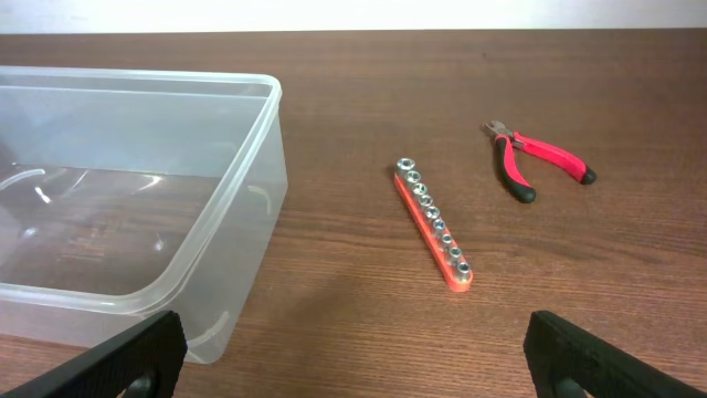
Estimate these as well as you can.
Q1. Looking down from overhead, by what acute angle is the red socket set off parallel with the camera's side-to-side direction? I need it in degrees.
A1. 76

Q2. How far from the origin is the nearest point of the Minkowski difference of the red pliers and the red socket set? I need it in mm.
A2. 72

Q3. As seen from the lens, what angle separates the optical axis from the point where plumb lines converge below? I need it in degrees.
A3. 44

